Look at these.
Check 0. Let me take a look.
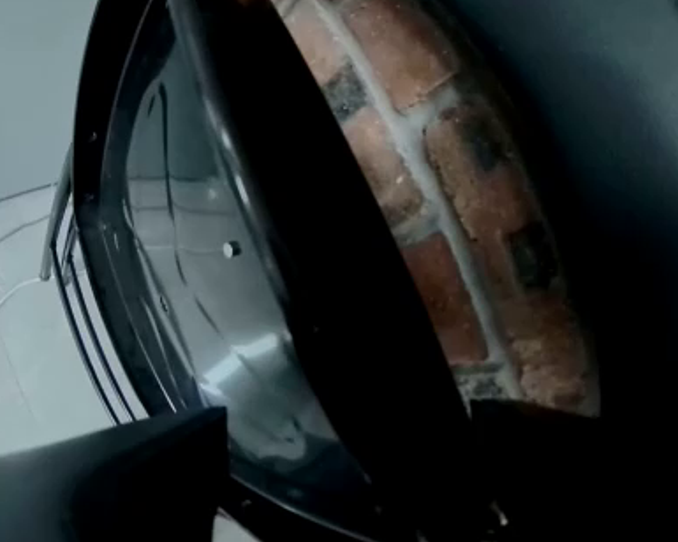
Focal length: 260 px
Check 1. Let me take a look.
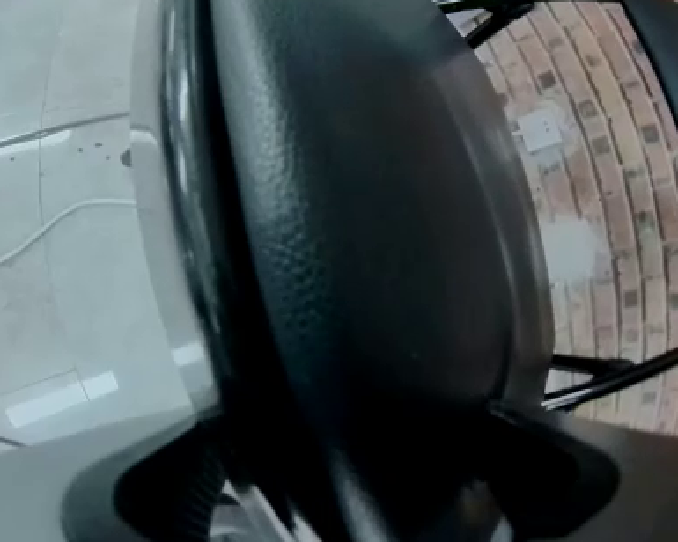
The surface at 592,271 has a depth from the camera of 0.465 m.
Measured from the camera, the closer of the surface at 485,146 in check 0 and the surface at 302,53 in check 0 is the surface at 485,146 in check 0.
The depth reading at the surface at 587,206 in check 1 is 0.448 m.
